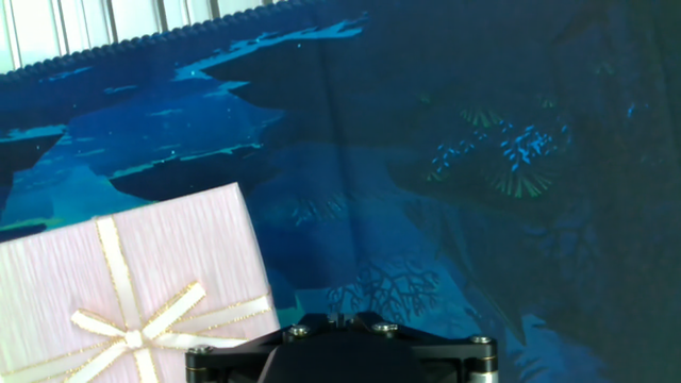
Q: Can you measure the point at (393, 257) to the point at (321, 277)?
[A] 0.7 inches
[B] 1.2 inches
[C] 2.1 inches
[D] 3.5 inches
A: C
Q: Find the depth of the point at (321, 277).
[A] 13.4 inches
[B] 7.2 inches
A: A
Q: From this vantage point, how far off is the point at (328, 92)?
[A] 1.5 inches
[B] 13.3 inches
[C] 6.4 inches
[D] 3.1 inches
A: B
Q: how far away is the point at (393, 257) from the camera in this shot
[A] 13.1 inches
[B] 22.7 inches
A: A
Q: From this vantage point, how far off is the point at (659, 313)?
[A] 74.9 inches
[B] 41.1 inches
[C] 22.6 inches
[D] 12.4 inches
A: D
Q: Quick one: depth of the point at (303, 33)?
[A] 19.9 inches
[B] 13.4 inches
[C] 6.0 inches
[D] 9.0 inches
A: B
